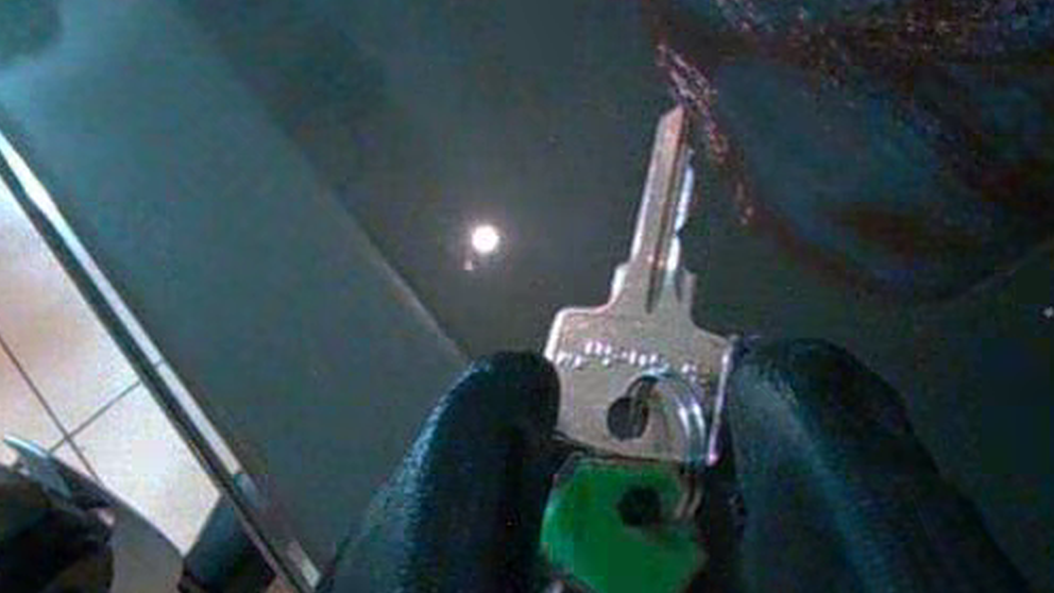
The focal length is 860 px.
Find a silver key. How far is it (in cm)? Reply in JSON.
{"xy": [627, 345], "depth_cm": 10.7}
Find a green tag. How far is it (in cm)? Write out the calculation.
Location: (613, 543)
Endpoints: (582, 589), (668, 466)
Span in the image = sqrt((668 - 582)^2 + (589 - 466)^2) = 150 px
Actual span: about 1.8 cm
Depth = focal length * actual span / span in the image = 860 * 1.8 / 150 = 10.3 cm
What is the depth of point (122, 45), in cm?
15.4
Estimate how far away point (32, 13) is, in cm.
15.8
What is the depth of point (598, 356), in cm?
10.6
